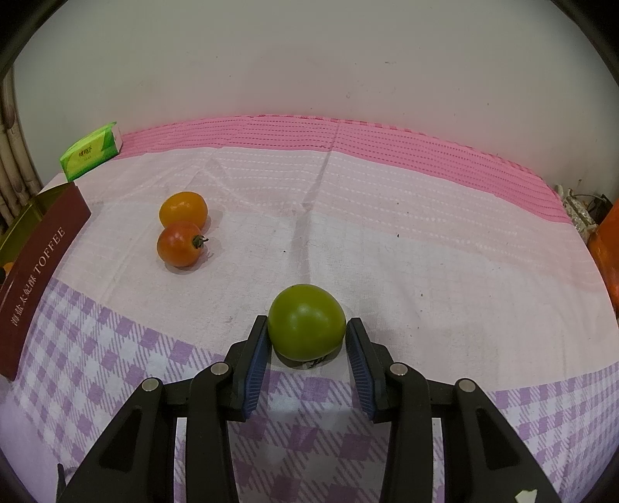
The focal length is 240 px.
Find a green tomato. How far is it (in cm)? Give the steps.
Location: (306, 318)
Opposite edges: (269, 334), (342, 309)
Size in pixels = √((342 - 269)² + (334 - 309)²) = 77 px
Real size ≈ 3.5 cm
Depth = focal length × real size / size in pixels = 240 × 3.5 / 77 = 10.9 cm
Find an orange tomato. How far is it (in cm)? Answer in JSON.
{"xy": [188, 206], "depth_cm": 15.6}
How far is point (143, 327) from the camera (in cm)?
12.1
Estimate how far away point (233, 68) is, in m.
0.304
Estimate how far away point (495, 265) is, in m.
0.163
